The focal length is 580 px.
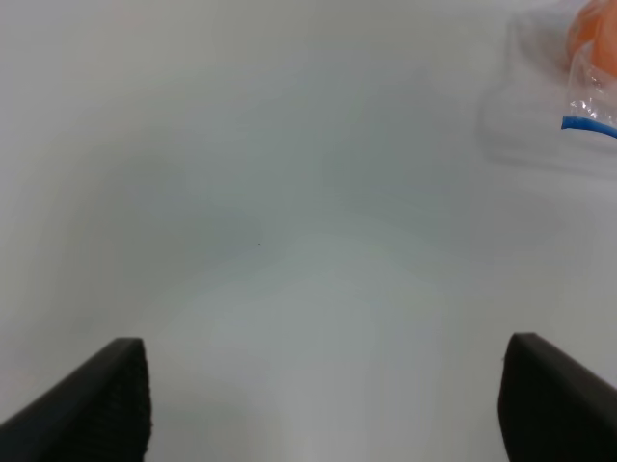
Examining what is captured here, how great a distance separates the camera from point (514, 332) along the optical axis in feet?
1.365

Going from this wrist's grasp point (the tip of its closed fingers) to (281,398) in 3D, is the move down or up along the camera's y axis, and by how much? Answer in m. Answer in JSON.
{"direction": "down", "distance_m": 0.076}

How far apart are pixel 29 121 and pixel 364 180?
0.290 m

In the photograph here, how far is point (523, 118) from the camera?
540 millimetres

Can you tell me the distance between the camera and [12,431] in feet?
0.283

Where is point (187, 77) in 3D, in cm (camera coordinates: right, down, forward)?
(-11.7, -14.6, 54.5)

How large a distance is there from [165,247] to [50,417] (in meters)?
0.358

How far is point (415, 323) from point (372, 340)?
0.034 meters

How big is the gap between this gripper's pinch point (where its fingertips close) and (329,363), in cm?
27.6

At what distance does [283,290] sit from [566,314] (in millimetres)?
205

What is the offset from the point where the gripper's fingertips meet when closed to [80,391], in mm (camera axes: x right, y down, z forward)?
(-42, -4, -27)

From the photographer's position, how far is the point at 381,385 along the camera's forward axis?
1.272 ft

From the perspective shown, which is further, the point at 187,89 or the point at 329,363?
the point at 187,89

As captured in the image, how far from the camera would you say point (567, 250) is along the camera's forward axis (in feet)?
1.505

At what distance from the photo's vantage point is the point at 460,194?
48.5 cm

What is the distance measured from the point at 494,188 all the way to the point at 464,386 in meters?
0.179

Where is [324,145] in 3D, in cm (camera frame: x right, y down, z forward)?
(0.9, -7.7, 50.8)

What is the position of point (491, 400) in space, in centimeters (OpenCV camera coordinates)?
(11.6, 10.9, 38.6)

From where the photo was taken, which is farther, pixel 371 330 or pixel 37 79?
pixel 37 79

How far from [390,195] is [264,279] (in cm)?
13.0

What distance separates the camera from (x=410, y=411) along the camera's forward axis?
1.243ft

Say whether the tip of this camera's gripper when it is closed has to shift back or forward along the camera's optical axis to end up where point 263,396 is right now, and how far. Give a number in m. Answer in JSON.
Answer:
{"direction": "forward", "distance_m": 0.255}

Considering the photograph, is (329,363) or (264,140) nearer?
(329,363)

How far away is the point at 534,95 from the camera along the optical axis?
21.99 inches

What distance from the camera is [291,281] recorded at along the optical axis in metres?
0.429
